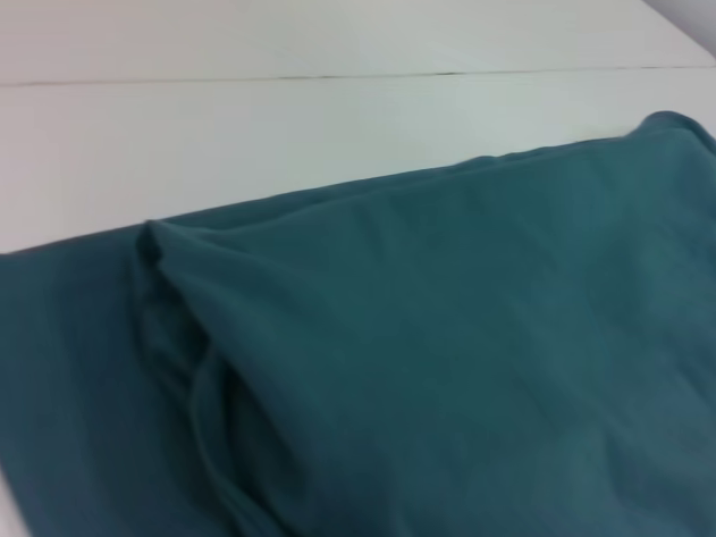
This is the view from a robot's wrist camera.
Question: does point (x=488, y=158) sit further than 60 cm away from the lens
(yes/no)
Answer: no

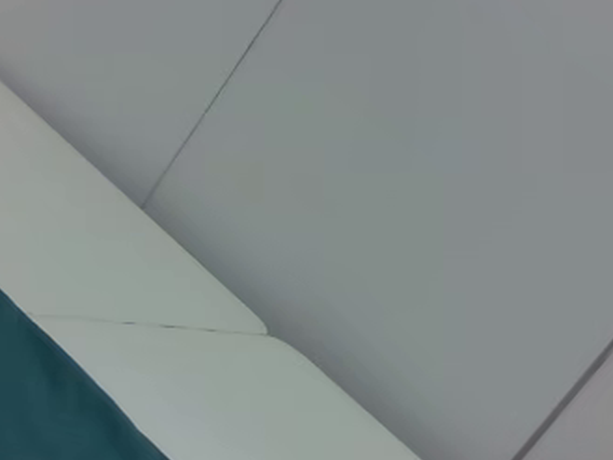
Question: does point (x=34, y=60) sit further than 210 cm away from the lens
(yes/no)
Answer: no

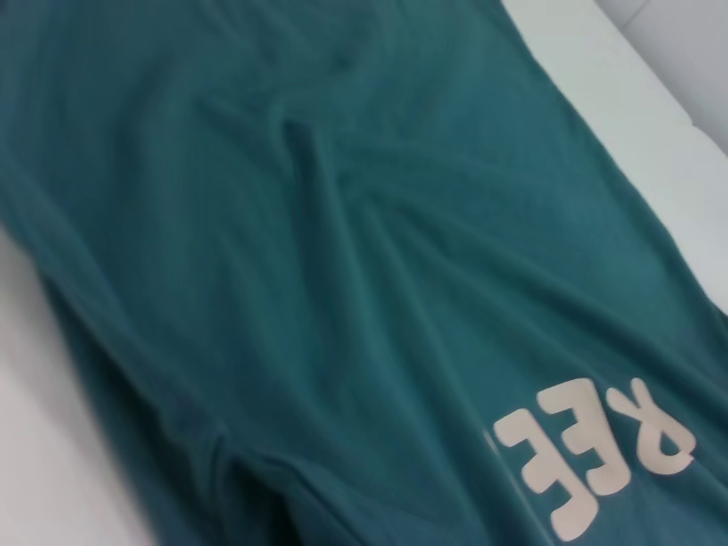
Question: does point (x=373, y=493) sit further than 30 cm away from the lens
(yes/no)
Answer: no

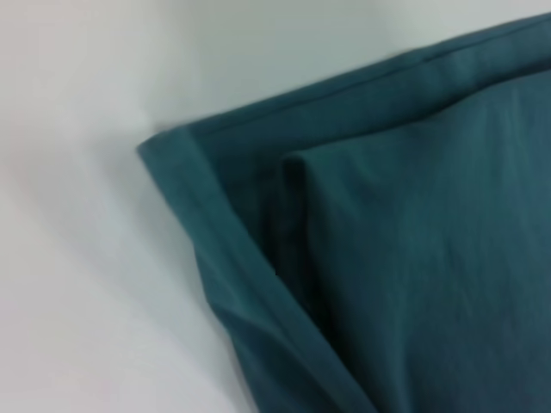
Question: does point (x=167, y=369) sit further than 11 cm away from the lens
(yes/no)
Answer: yes

